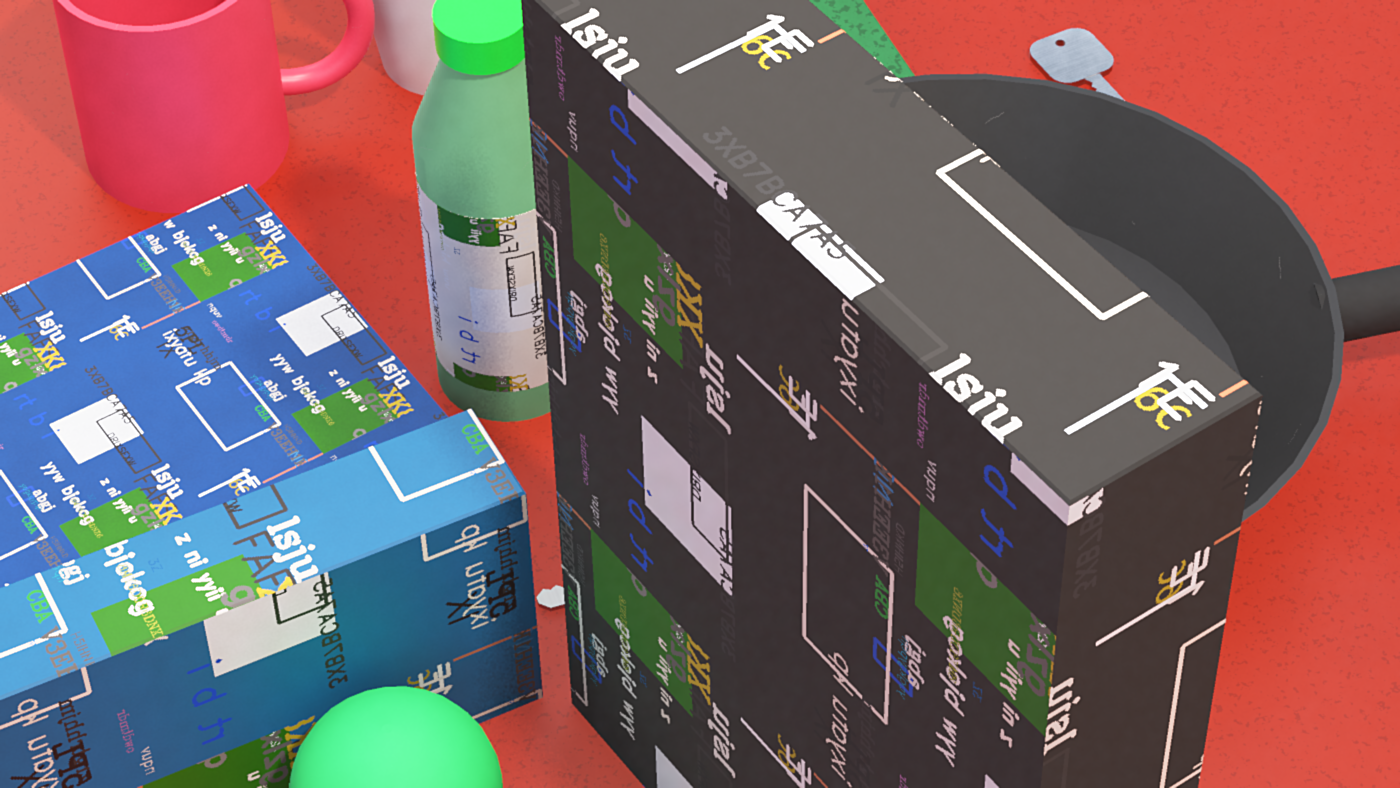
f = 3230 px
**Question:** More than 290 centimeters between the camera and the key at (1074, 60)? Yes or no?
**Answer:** no

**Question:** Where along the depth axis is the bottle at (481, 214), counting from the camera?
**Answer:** 103 centimeters

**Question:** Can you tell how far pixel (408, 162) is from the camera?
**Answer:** 119 centimeters

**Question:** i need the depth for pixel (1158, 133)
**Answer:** 113 centimeters

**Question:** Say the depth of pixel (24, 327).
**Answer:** 110 centimeters

